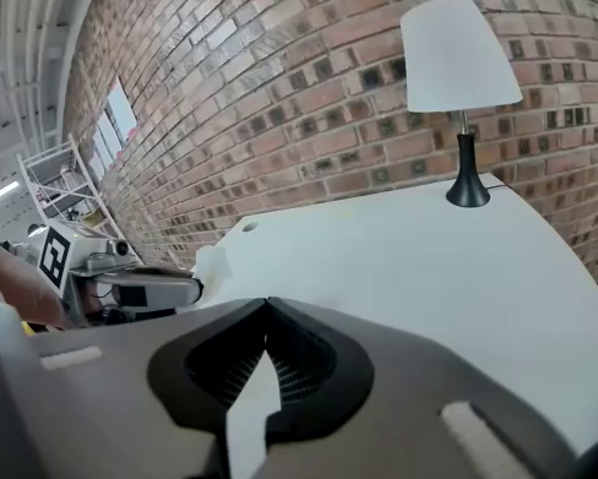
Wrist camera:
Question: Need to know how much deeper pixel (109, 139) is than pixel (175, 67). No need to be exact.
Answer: 30cm

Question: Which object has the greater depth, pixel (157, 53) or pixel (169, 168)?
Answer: pixel (169, 168)

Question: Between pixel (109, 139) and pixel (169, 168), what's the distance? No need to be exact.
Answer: 67cm

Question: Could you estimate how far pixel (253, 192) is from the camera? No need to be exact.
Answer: 62cm

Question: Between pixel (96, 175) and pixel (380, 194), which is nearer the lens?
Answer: pixel (380, 194)

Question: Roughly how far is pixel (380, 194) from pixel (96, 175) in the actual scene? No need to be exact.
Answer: 222cm

